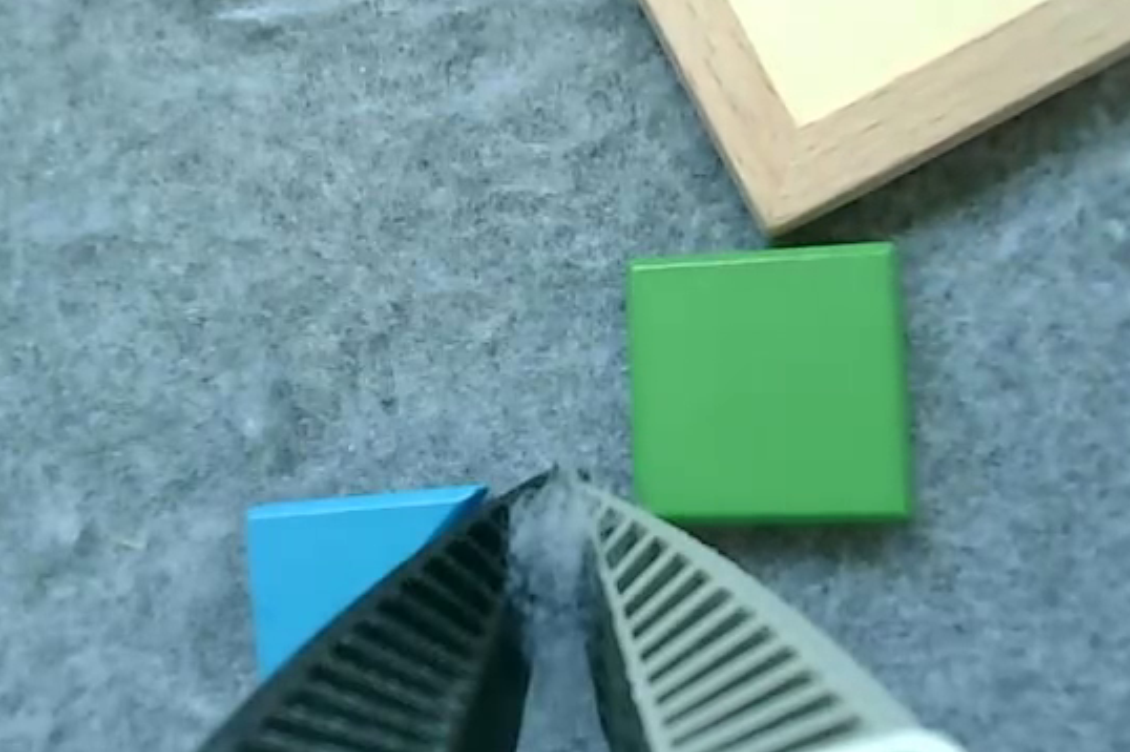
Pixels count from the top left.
### A person faces the camera. To push the green square toward the blue triangle, which way should they slide it, their right or left? Answer in JSON.
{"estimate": "right"}

### If you reflected this image in a mirror held along its bottom edge, would the reflection show the blue triangle to the right or left of the green square? Answer in JSON.
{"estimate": "left"}

### Which half of the frame is the better place to drop a tool that must not touch the part of the pale wooden tray at (858, 11), left or right? Answer in JSON.
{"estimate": "left"}

